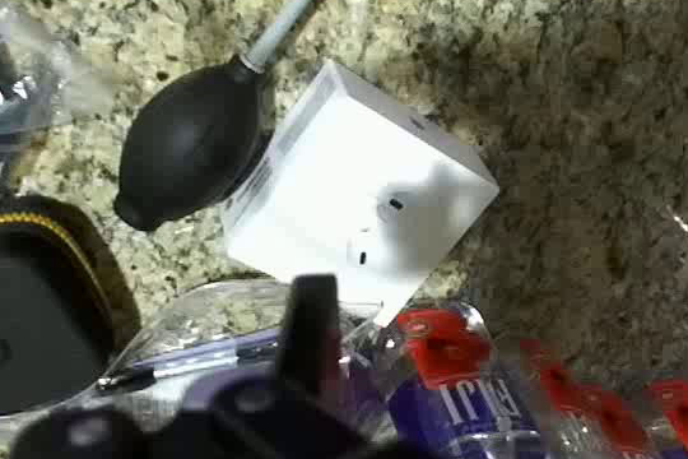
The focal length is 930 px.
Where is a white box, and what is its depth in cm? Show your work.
Pixel: (370, 189)
Edge pixels: (269, 147), (438, 261)
Size in the image = sqrt((438 - 269)^2 + (261 - 147)^2) = 204 px
Real size ≈ 10.5 cm
Depth = focal length * real size / size in the image = 930 * 10.5 / 204 = 47.9 cm
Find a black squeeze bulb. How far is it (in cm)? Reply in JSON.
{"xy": [194, 131], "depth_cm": 41.6}
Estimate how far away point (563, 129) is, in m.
0.53
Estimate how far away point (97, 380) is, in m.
0.47
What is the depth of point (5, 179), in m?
0.44
